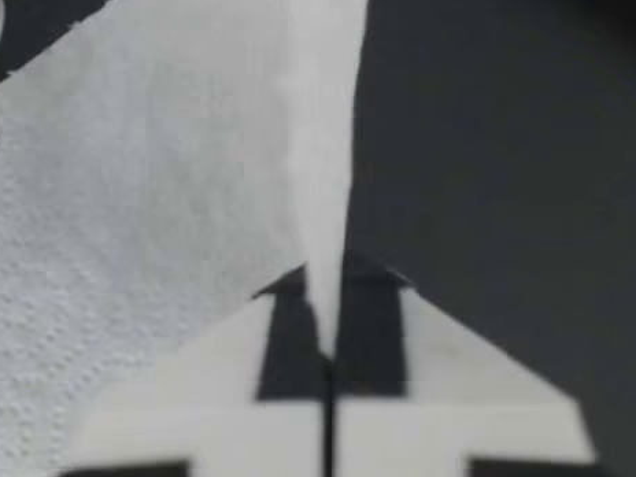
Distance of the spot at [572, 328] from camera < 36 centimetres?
Yes
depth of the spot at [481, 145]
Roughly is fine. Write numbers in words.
Twenty-four centimetres
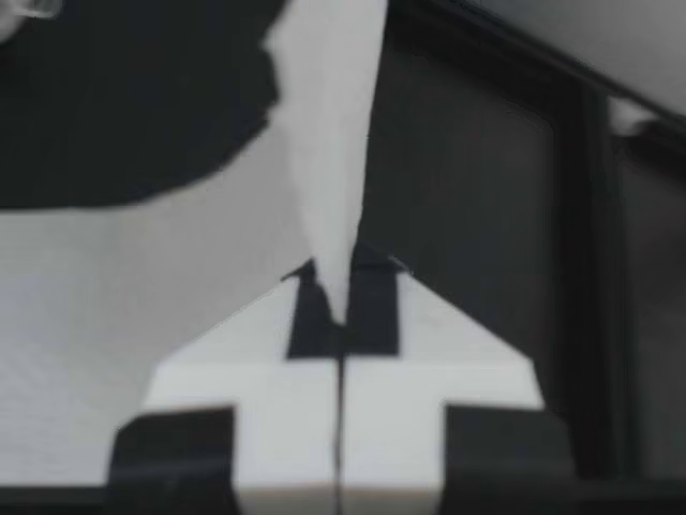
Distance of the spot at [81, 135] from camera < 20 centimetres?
No
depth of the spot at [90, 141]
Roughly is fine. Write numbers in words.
Twenty-nine centimetres
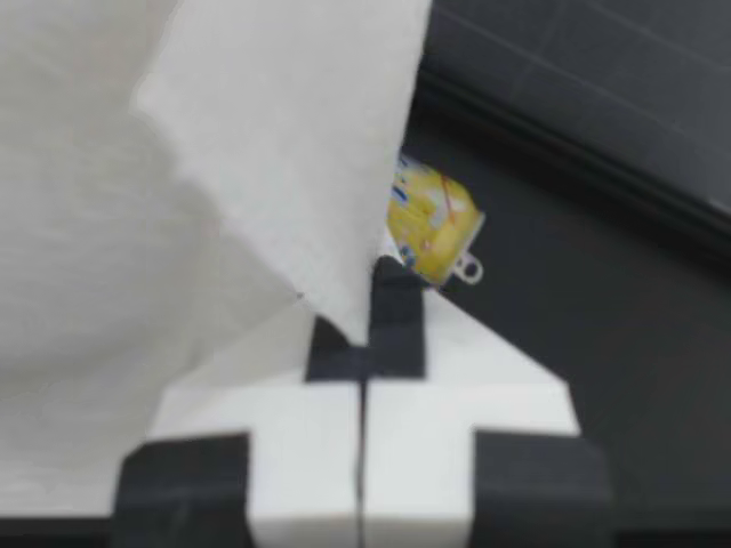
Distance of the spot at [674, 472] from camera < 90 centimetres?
Yes
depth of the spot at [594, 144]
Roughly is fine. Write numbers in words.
Fifty-one centimetres
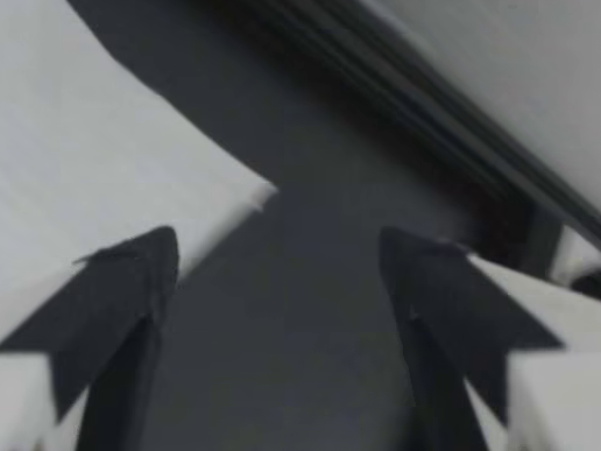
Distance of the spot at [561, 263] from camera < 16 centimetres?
No
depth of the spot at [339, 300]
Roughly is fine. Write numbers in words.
Thirty centimetres
